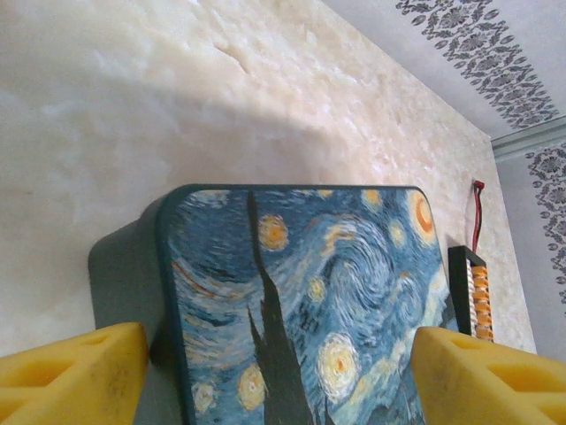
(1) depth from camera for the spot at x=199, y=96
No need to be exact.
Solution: 21 centimeters
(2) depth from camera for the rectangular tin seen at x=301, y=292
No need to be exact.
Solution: 12 centimeters
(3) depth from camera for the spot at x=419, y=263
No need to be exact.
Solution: 18 centimeters
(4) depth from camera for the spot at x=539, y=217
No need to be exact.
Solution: 64 centimeters
